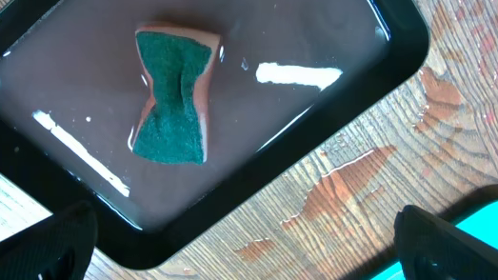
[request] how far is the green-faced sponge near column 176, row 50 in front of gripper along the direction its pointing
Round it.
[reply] 12 cm
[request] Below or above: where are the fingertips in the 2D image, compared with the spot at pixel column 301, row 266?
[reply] above
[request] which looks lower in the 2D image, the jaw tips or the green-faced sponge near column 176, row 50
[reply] the jaw tips
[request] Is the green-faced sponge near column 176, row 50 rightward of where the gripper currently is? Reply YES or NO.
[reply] NO
